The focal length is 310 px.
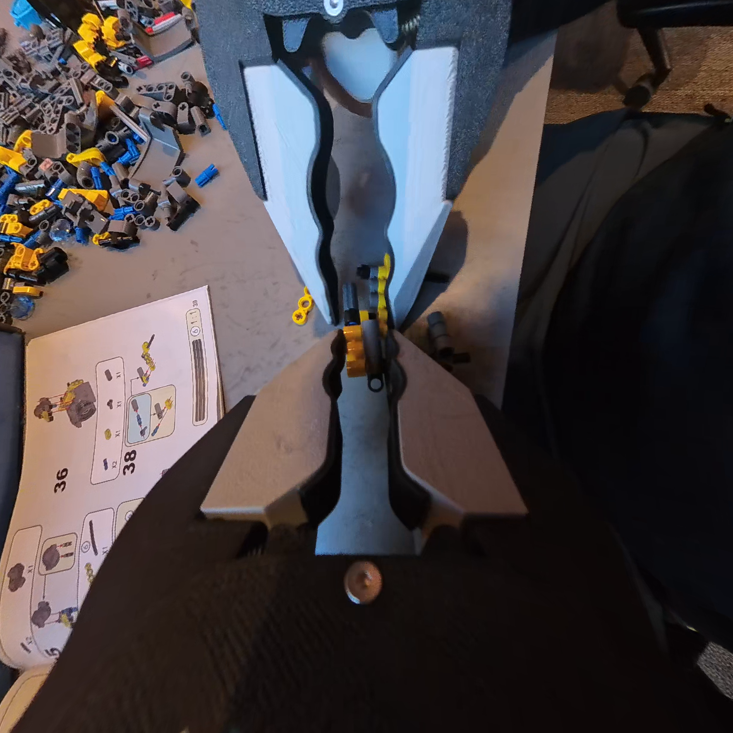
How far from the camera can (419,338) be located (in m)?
0.16

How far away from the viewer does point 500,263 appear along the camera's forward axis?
161 millimetres

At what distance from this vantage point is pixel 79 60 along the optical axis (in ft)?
0.77

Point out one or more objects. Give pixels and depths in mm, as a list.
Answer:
- loose yellow beam [302,308]: 171 mm
- open instruction booklet [115,395]: 182 mm
- grey connector [439,334]: 146 mm

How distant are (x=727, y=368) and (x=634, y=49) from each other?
4.350ft

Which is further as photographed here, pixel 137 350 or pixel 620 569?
pixel 137 350

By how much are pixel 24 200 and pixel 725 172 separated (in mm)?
406

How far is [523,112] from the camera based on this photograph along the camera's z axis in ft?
0.57

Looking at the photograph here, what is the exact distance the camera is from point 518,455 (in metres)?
0.08

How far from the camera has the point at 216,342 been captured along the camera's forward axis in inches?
7.08

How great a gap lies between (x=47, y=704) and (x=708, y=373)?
208 mm

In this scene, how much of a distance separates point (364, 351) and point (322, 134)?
0.266 feet

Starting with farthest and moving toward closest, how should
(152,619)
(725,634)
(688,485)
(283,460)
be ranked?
1. (725,634)
2. (688,485)
3. (283,460)
4. (152,619)

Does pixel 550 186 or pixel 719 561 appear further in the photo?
pixel 550 186

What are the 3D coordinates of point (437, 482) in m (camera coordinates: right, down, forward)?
(0.016, 0.026, 0.070)

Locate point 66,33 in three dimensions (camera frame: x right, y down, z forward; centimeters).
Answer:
(-22.6, -25.1, 23.4)

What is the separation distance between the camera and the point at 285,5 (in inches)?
3.54

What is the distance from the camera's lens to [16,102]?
8.97 inches
